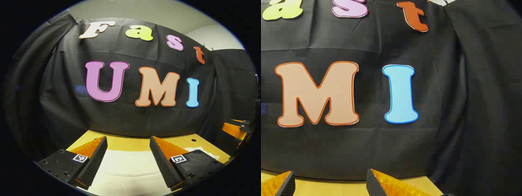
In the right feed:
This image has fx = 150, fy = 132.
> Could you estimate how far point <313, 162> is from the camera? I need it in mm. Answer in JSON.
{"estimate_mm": 557}
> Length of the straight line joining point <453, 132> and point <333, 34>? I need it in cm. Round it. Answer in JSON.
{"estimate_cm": 84}
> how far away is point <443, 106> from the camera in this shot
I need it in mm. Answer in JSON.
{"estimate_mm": 774}
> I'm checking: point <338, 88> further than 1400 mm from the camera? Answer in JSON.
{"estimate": false}
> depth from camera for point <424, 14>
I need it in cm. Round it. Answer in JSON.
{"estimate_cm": 81}
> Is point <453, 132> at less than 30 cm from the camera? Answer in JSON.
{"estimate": false}
